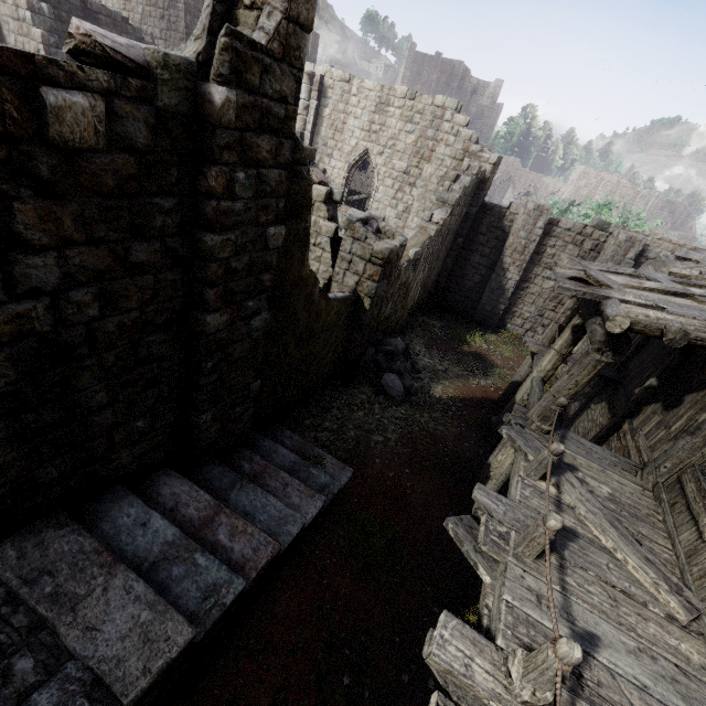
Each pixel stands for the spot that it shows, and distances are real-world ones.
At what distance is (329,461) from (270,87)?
6871 mm

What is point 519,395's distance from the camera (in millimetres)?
9586

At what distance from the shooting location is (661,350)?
869 cm

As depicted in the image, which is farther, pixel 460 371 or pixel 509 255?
pixel 509 255

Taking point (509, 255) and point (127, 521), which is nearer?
point (127, 521)

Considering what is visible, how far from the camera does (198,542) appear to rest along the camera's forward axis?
497 cm

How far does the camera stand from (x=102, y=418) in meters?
4.39

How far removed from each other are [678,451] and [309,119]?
66.7 feet

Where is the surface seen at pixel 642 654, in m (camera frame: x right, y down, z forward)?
(3.22, 3.35, 3.92)

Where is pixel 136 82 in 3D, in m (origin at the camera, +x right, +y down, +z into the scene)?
(-1.88, -2.35, 3.06)

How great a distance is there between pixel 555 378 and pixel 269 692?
15244 millimetres

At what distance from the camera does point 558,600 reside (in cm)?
422

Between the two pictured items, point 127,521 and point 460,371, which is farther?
point 460,371

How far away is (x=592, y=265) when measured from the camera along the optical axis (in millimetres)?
9109

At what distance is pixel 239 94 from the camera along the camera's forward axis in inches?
143

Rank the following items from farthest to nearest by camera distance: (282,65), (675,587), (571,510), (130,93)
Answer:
1. (571,510)
2. (675,587)
3. (282,65)
4. (130,93)

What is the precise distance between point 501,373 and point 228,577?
42.6 ft

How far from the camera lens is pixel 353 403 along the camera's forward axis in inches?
408

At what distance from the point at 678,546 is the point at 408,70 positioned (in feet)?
267

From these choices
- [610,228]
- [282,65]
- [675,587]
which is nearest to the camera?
[282,65]

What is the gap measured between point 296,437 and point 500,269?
14.5 metres

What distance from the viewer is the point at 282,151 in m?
4.53

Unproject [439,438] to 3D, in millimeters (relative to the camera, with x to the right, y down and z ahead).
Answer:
(2455, 2424, 10008)
